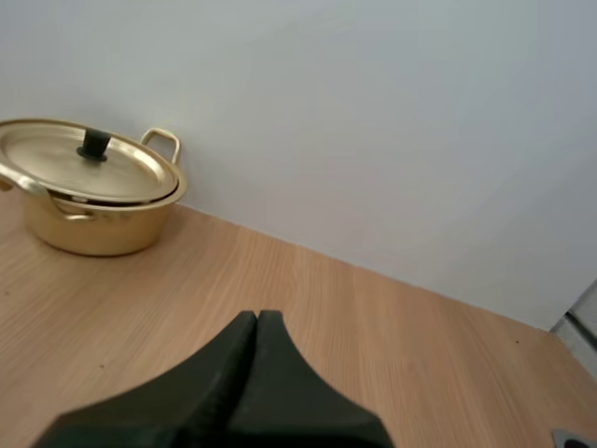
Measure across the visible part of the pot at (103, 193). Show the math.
Real size ~ 12.0 cm
Edge pixels: (85, 253), (95, 130)
Size in the image = sqrt((95 - 85)**2 + (253 - 130)**2) = 123 px
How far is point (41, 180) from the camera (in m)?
0.286
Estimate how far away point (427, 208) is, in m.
0.468
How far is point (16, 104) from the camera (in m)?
0.455
